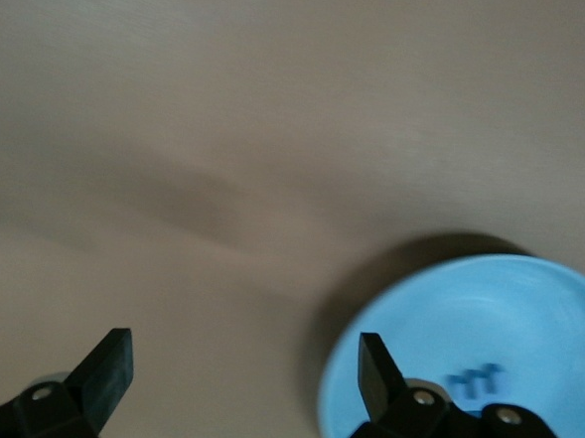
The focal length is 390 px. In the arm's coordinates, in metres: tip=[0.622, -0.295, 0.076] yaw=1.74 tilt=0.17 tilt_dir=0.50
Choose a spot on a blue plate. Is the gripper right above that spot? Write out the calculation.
Blue plate: pixel (471, 319)
Going straight down, the gripper lands at: (246, 271)
Offset right in the picture ≈ 0.149 m
Offset up in the picture ≈ -0.041 m
Picture right, in the arm's axes = (cos(yaw), sin(yaw)) = (cos(1.74), sin(1.74)) = (-0.168, 0.986)
Picture up, in the arm's axes = (-sin(yaw), cos(yaw)) = (-0.986, -0.168)
Move = offset right × picture right + offset up × picture up = 0.149 × (-0.168, 0.986) + (-0.041) × (-0.986, -0.168) = (0.015, 0.154) m
New position = tip + move = (0.622, -0.295) + (0.015, 0.154) = (0.637, -0.141) m
Length of the move = √(0.015² + 0.154²) = 0.155 m
Lined up (within 0.02 m)? 0.155 ≥ 0.02, so no
